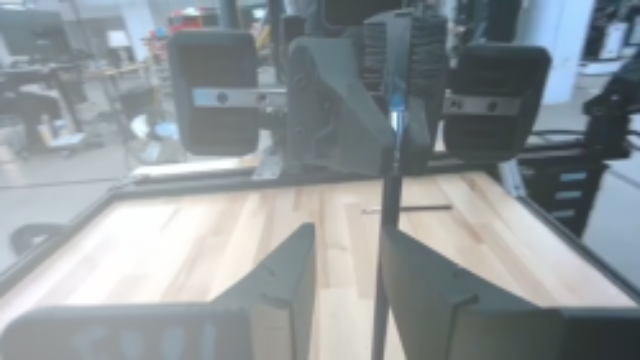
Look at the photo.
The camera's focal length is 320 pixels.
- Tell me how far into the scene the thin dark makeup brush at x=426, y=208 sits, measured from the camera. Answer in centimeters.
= 51.7
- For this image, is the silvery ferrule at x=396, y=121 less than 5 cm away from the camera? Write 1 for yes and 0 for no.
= 0
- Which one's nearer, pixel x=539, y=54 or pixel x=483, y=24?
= pixel x=539, y=54
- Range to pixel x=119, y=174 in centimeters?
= 291.0
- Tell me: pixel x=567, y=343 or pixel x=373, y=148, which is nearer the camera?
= pixel x=567, y=343
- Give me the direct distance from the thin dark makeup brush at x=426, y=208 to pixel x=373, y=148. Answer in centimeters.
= 44.2
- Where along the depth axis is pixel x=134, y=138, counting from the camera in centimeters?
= 311.2
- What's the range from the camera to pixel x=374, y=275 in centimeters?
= 39.1
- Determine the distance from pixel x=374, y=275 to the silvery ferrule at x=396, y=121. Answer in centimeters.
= 31.2
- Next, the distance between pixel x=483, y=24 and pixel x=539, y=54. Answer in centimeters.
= 43.9
